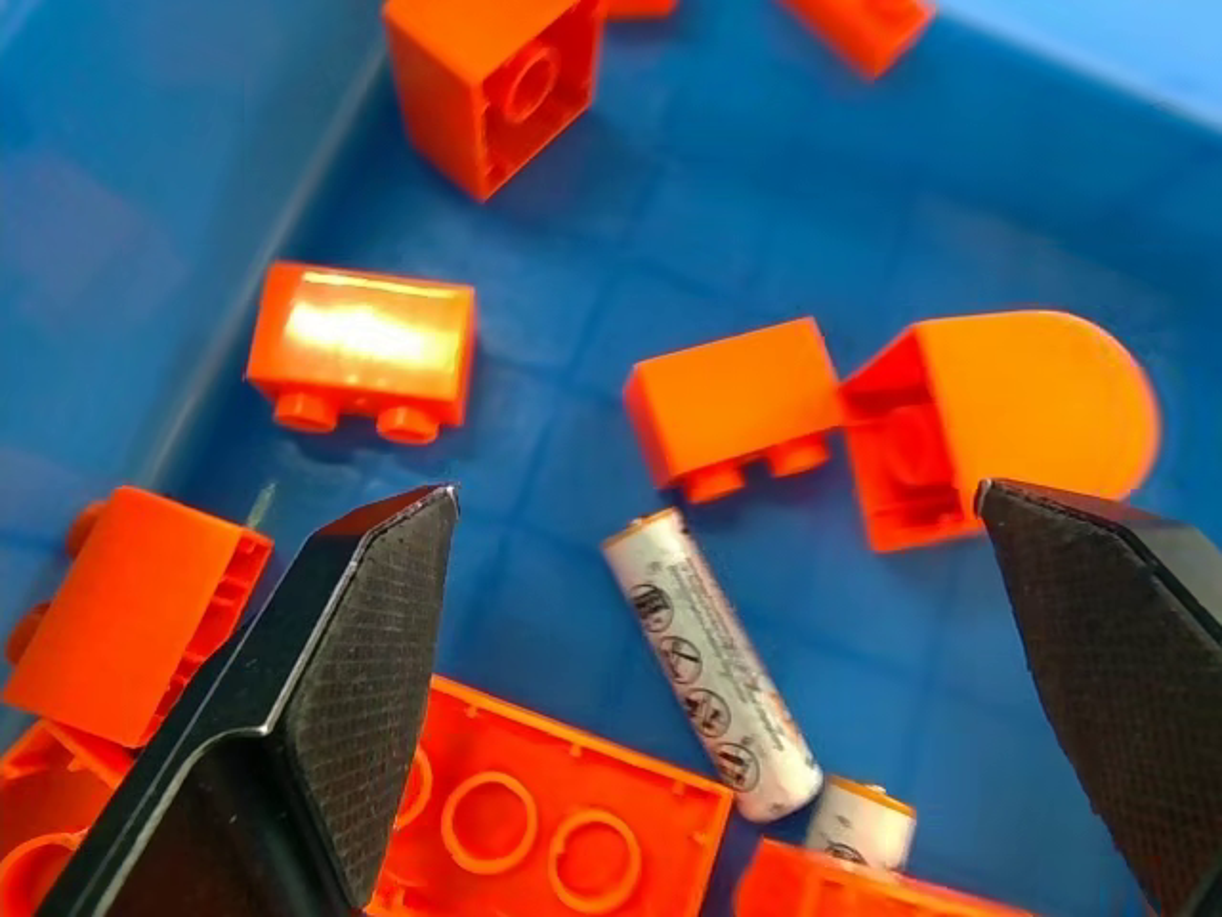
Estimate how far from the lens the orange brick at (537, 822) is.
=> 10.8 centimeters
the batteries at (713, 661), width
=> 1.4 centimeters
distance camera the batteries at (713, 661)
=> 12.0 centimeters
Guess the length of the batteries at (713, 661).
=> 5.2 centimeters
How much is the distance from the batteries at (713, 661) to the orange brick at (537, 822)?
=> 3.6 centimeters
